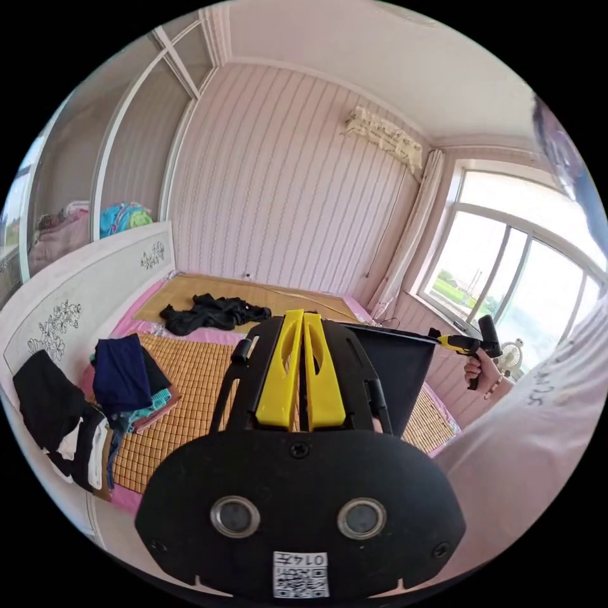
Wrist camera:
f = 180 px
(1) How far is the surface at (288, 191) from where the picture was taken in feet?
Solution: 5.7
(2) Say whether the surface at (165, 419) is located less than 3.9 ft from the camera that shot this. (yes/no)
Solution: yes
(3) Can you tell if the surface at (357, 208) is closer to the camera than the surface at (339, 273)? (yes/no)
Solution: yes
(4) How much more distant than the surface at (169, 207) is the surface at (344, 275) in feet?
Solution: 3.3
(5) Q: distance between the surface at (288, 191) and the surface at (165, 419) in feet?
Solution: 7.4
